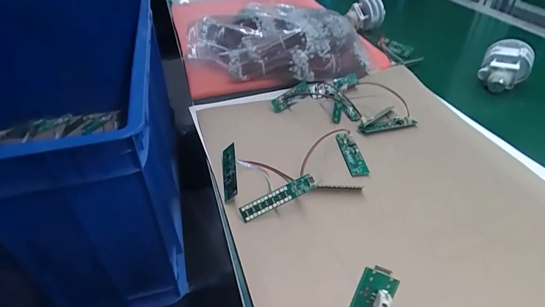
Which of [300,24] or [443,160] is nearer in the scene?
[443,160]

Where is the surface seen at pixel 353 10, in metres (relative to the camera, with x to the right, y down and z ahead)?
(0.193, -0.341, 0.827)

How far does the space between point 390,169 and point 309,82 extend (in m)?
0.24

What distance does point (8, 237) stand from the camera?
0.32m

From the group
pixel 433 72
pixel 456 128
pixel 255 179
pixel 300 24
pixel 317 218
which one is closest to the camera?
pixel 317 218

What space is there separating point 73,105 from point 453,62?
46.50 inches

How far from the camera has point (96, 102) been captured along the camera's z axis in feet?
2.62

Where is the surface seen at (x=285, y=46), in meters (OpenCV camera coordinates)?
(0.021, -0.174, 0.563)

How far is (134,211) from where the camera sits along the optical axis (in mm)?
355

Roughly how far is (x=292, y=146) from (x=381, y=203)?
256 millimetres

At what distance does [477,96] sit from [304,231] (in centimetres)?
48.9

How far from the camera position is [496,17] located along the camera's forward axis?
1.05 metres

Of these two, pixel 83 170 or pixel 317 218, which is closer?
pixel 83 170

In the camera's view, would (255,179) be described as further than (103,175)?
Yes

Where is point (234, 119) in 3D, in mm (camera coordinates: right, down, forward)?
(-59, -54, 547)

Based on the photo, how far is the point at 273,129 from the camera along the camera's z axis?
0.56 m

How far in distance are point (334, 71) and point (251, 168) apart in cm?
26.7

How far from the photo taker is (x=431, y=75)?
1.24 m

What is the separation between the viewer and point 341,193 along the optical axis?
1.269 ft

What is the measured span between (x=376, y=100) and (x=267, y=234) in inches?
11.08

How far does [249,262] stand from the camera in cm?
36.6

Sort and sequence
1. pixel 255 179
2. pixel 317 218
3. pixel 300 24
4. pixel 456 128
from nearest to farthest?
pixel 317 218 < pixel 255 179 < pixel 456 128 < pixel 300 24

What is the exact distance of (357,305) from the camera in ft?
0.55
